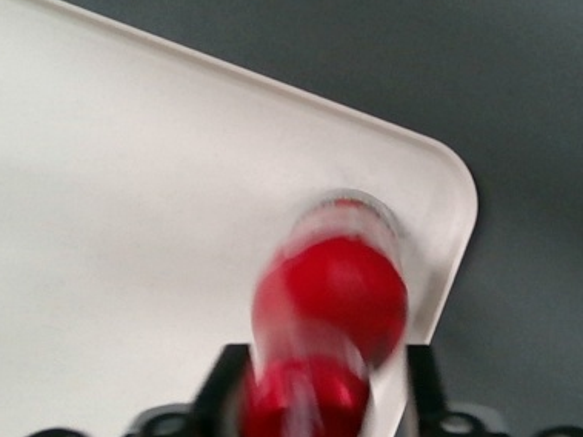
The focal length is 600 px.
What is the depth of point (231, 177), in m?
0.31
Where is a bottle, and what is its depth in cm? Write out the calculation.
Location: (329, 296)
Endpoints: (252, 304), (385, 361)
Span in pixels = sqrt((385 - 252)^2 + (361 - 304)^2) = 145 px
Physical span: about 4.7 cm
Depth = focal length * physical span / span in pixels = 600 * 4.7 / 145 = 19.4 cm
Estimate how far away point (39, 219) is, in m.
0.31
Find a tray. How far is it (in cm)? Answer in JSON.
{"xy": [80, 186], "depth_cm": 30.7}
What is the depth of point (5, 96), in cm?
31.0
